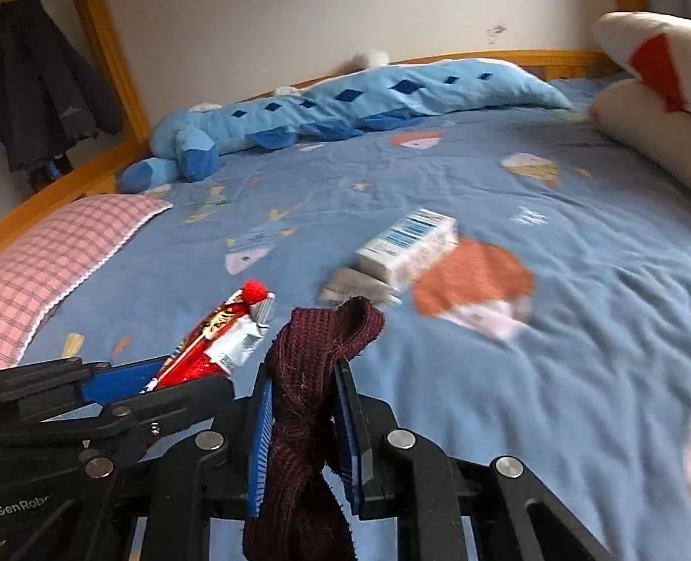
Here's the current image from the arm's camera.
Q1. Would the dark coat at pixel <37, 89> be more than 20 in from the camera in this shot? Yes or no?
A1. Yes

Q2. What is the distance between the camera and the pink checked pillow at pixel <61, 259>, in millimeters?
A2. Roughly 560 mm

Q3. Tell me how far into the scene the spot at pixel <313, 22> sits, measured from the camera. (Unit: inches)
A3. Roughly 39.1 in

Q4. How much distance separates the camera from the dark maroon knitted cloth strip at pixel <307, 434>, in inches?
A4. Roughly 4.0 in

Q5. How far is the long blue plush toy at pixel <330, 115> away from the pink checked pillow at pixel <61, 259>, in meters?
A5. Roughly 0.828 m

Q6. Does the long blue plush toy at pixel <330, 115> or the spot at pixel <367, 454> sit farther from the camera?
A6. The long blue plush toy at pixel <330, 115>

